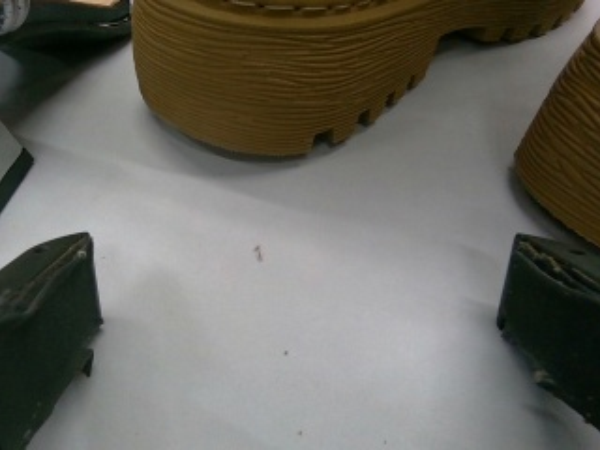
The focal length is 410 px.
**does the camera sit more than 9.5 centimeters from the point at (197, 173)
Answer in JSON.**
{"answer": true}

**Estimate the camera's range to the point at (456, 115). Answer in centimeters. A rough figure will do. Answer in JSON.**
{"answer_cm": 16}

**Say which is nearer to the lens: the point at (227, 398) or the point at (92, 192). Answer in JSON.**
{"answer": "point at (227, 398)"}

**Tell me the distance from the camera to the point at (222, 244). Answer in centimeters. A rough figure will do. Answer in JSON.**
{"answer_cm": 11}

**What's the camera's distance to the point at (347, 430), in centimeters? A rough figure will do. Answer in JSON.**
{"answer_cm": 8}

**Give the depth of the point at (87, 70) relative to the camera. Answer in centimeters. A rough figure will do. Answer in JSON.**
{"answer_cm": 17}

